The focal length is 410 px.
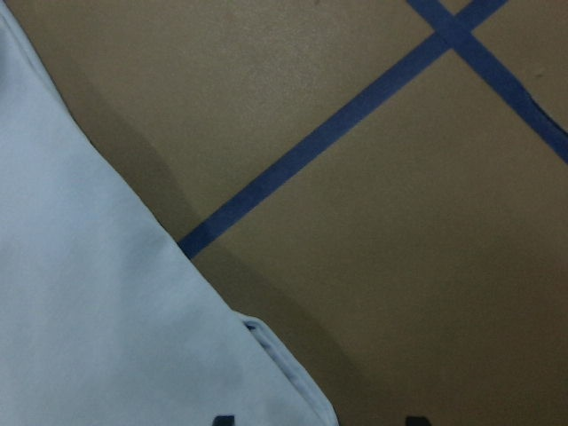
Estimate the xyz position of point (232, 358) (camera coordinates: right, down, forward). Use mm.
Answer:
(-22, 61, 171)

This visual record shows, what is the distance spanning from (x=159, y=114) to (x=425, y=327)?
15.3cm

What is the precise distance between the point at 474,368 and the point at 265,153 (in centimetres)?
12.3

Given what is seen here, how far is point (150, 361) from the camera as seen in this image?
174 mm

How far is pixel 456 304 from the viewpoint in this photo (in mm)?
164

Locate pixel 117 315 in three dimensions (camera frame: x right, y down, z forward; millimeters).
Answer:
(-72, 45, 177)

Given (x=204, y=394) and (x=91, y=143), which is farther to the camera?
(x=91, y=143)

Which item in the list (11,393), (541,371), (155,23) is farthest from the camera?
(155,23)

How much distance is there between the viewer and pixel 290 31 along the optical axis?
19.1 cm

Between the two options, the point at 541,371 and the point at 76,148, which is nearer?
the point at 541,371

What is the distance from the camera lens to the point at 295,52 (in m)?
0.19

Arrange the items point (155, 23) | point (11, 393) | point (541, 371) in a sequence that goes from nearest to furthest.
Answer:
point (541, 371), point (11, 393), point (155, 23)

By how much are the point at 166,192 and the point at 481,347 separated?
149 mm

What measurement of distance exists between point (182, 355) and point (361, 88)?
0.14 m

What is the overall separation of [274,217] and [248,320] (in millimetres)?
46

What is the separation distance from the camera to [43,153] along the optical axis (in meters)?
0.20

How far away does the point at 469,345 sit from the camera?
16.1 cm

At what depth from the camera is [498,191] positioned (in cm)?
16.6

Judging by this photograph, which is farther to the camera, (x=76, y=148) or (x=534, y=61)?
(x=76, y=148)

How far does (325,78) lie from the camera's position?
185mm

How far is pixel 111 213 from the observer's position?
185mm

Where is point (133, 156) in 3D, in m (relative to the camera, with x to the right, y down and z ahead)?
(-0.072, -0.026, 0.196)

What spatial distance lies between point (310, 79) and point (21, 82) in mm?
143
